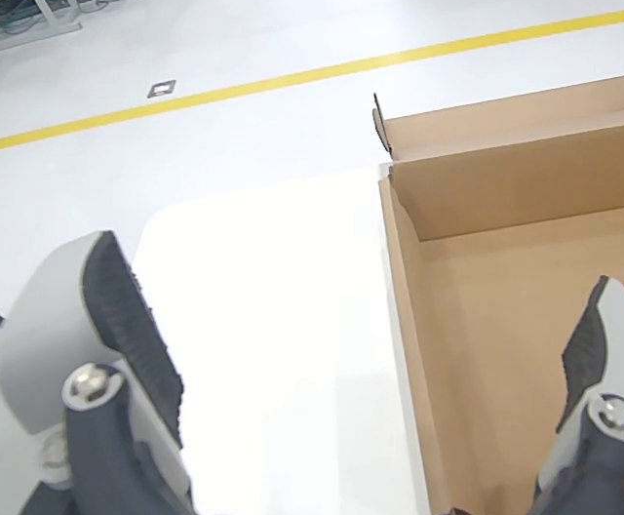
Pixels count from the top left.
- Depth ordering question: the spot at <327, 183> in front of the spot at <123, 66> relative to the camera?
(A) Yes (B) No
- (A) Yes
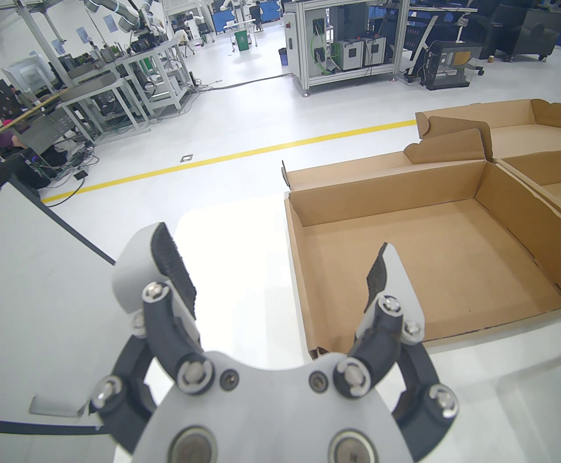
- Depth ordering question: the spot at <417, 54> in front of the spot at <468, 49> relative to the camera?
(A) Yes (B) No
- (B) No
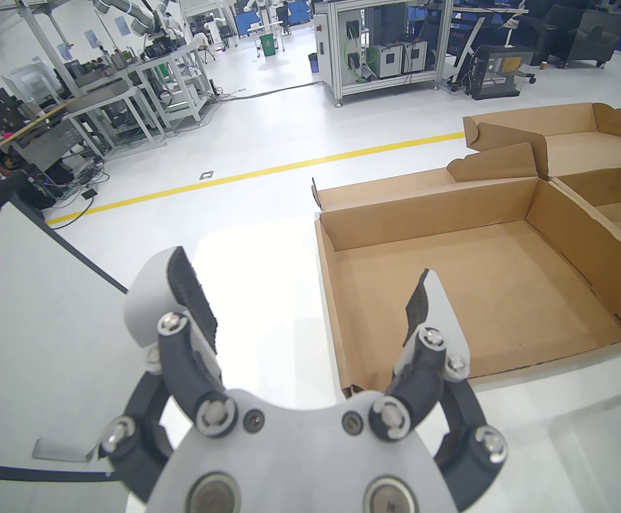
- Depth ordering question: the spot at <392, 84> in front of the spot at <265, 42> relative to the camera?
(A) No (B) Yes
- (B) Yes
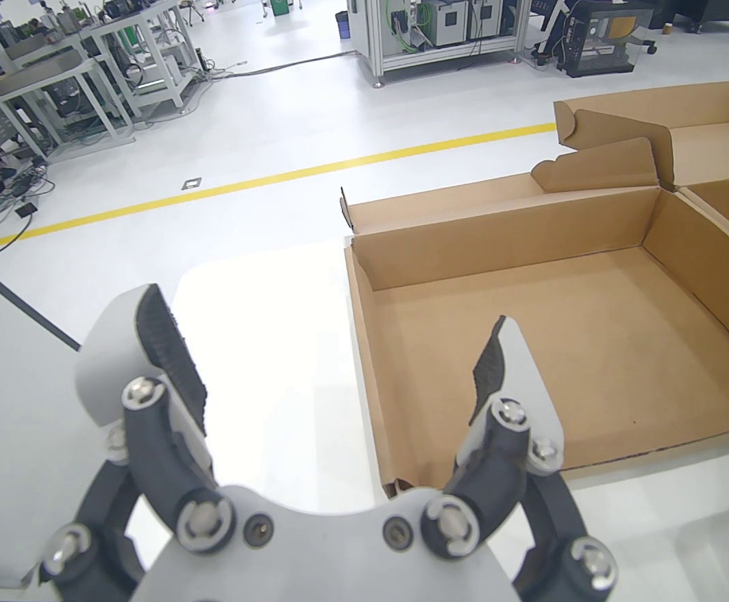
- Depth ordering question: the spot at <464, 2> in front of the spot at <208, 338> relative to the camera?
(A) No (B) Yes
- (A) No
